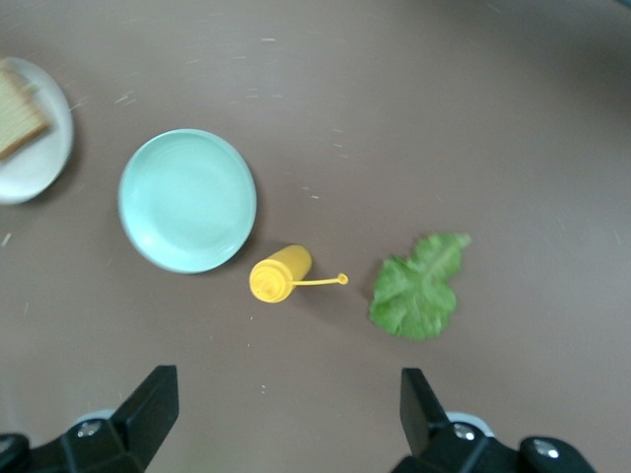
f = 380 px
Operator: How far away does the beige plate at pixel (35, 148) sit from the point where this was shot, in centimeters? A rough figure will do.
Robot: ~58 cm
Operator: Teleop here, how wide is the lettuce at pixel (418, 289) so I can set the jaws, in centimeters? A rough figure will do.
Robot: ~10 cm
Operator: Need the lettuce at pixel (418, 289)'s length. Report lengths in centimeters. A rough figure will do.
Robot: ~14 cm
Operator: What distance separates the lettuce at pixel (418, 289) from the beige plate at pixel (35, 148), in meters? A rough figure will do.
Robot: ~0.61 m
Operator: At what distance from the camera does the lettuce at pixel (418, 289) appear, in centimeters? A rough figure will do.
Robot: ~50 cm
